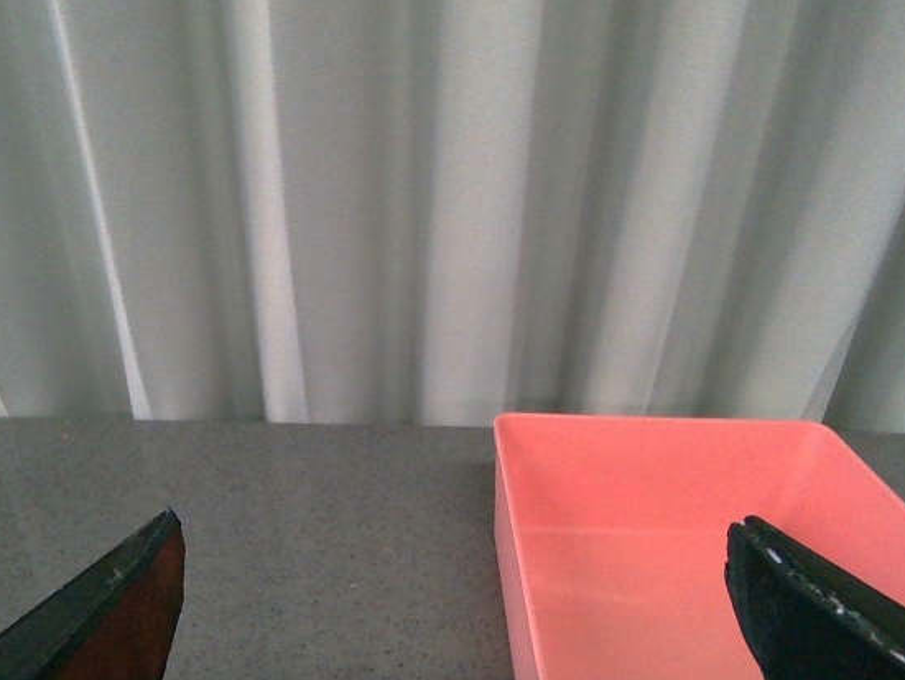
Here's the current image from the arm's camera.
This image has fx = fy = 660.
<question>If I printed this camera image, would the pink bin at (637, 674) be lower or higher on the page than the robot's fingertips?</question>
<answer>Lower</answer>
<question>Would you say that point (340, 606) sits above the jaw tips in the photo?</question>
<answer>No</answer>
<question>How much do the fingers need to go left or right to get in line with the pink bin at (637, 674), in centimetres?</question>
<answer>Right 14.3 centimetres</answer>
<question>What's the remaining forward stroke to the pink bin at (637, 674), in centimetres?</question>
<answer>18.1 centimetres</answer>
